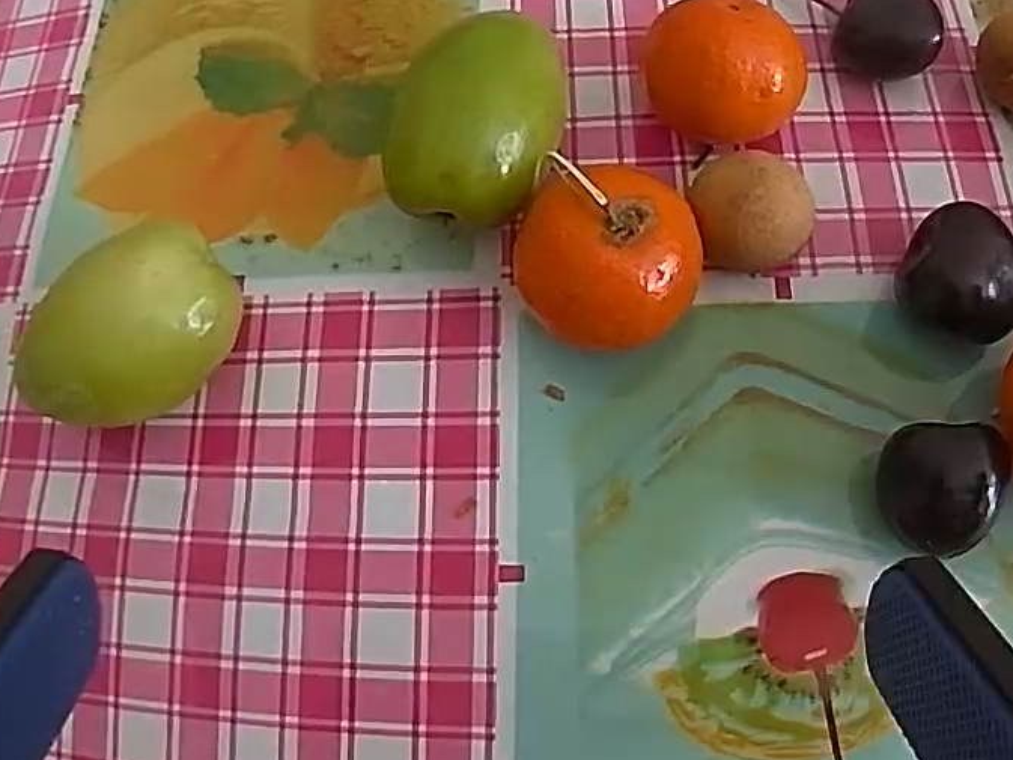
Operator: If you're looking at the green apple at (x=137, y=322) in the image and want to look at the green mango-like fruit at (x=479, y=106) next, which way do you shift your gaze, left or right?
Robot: Right.
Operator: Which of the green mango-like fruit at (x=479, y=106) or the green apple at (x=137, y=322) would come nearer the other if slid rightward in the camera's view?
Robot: The green apple.
